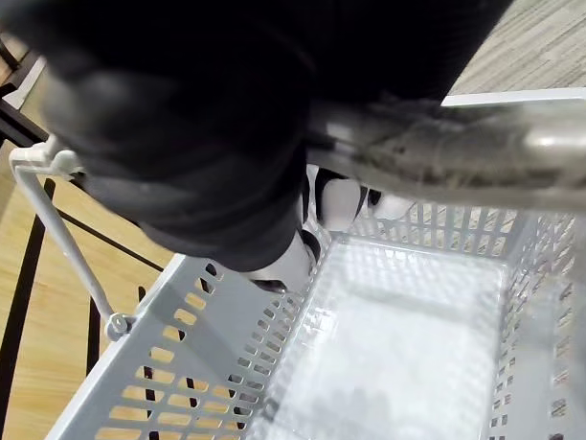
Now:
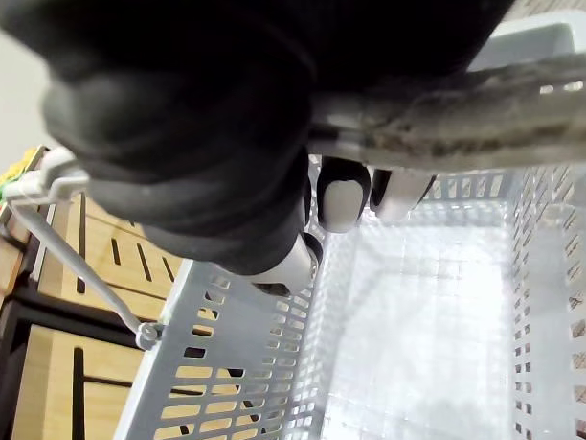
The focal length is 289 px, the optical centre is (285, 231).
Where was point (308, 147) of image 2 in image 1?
on the gripper
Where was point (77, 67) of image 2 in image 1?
on the gripper
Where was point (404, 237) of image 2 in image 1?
hidden
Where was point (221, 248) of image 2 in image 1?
on the gripper
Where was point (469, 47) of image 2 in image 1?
on the gripper
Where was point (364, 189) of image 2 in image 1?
on the gripper
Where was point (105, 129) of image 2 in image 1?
on the gripper
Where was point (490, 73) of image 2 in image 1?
on the gripper
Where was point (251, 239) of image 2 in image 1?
on the gripper
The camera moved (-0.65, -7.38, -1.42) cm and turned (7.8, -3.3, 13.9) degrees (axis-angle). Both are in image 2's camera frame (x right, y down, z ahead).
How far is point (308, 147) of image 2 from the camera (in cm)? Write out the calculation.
In image 1: it moves with the camera, so can't triangulate
Depth ~ 6.4 cm
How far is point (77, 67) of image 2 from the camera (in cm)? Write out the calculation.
In image 1: it moves with the camera, so can't triangulate
Depth ~ 4.0 cm
